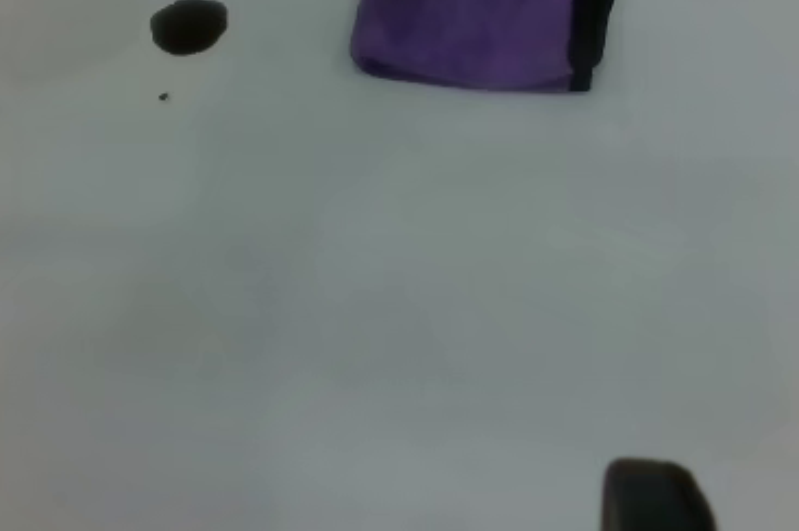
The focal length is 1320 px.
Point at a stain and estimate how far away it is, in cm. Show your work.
Location: (188, 27)
Opposite edges: (151, 27), (225, 27)
Apparent size = 225 - 151 = 74 px
True size ≈ 3.4 cm
Depth = focal length * true size / apparent size = 1320 * 3.4 / 74 = 60.6 cm
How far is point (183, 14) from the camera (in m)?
0.613
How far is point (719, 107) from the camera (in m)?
0.562
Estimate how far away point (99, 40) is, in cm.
60.8
